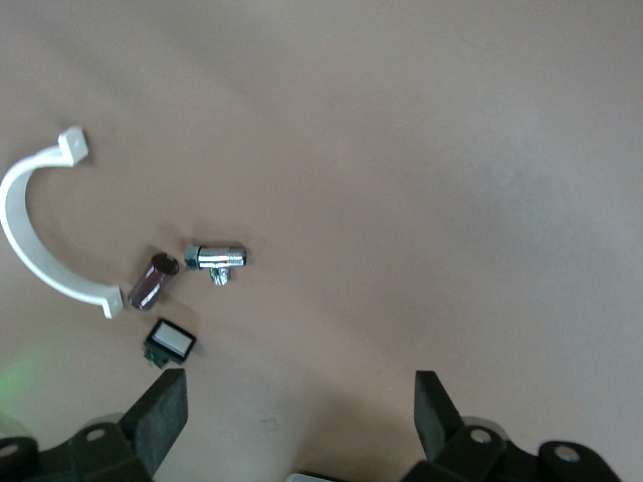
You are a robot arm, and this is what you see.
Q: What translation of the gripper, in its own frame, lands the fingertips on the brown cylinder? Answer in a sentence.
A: The displacement from the fingertips to the brown cylinder in the end-effector frame is 15cm to the left, 2cm up and 22cm forward.
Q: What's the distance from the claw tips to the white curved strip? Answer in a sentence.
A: From the end effector fingertips to the white curved strip it is 30cm.
